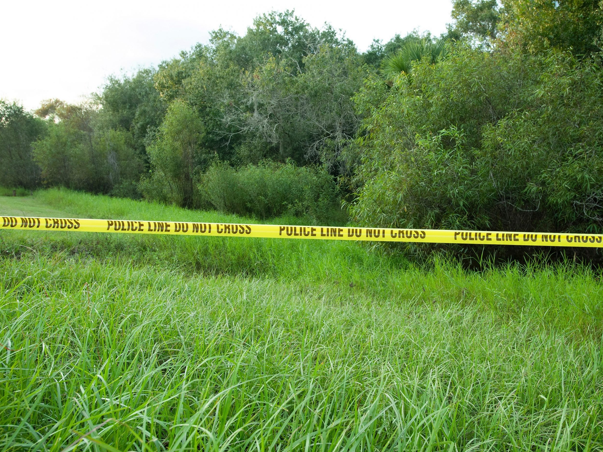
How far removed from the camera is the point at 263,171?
14.0 m

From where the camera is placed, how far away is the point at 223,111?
1926cm

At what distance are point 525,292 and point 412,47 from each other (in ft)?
33.0

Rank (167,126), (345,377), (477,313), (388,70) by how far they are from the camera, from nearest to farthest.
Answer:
(345,377), (477,313), (388,70), (167,126)

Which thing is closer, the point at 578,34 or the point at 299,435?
the point at 299,435

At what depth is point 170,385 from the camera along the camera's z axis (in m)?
2.12

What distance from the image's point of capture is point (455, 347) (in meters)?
2.99

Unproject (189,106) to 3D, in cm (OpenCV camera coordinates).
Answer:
(-543, -577, 1922)

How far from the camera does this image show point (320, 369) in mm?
2391

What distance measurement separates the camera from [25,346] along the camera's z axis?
2117mm

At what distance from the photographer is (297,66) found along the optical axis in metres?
19.3

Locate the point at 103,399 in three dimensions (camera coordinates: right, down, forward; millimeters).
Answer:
(-947, 831, 1906)

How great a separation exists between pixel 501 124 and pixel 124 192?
17.7 m

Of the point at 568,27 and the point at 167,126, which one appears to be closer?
the point at 568,27

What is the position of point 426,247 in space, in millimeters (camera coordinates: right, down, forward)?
(2021, 351, 6489)

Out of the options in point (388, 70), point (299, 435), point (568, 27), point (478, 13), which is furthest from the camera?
point (478, 13)

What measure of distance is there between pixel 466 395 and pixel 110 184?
2132cm

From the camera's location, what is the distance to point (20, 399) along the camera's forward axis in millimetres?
1788

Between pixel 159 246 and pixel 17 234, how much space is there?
235cm

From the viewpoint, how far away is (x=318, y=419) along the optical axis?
2.00 m

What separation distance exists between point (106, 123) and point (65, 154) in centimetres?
612

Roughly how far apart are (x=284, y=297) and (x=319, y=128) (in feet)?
49.1

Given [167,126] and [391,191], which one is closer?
[391,191]
